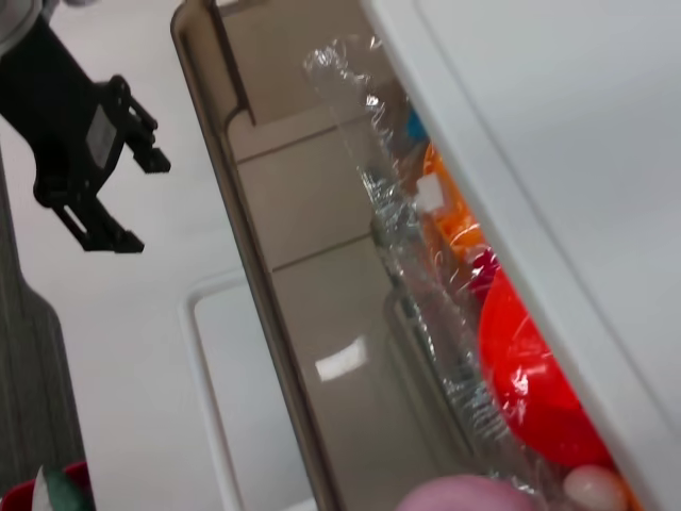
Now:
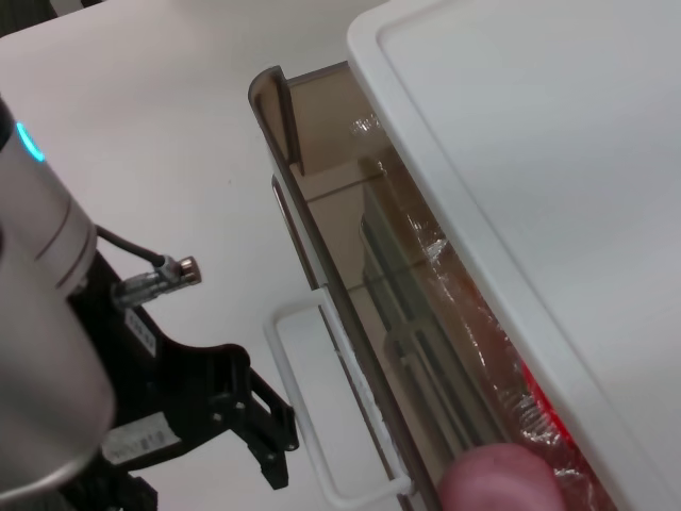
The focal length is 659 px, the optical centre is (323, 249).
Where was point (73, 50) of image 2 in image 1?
out of view
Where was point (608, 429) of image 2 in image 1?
[643, 419]
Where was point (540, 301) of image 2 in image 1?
[564, 258]
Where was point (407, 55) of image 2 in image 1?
out of view
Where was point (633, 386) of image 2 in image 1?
[678, 367]
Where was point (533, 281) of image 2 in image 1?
[557, 233]
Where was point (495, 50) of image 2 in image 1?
out of view
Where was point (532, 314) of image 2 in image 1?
[553, 274]
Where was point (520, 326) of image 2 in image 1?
[538, 288]
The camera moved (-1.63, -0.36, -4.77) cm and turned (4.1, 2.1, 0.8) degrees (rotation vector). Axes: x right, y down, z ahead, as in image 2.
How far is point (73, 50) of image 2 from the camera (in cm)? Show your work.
In image 1: out of view, so can't triangulate
Depth ≈ 69.4 cm
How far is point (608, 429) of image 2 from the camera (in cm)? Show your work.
In image 1: (643, 419)
Lens distortion: small
Without the rotation = (643, 419) rotated by (-4.1, -2.1, -0.8) degrees = (623, 463)
Parallax in y = 463 - 429 = 34 px
Pixels from centre = 463 - 249 = 214 px
Depth = (focal length * move down - pixels from centre * move ahead) / parallax = (659 * (-0.36) - 214 * (-4.77)) / 34 = (-237.24 - (-1020.78)) / 34 = 783.54 / 34 = 23.0 cm
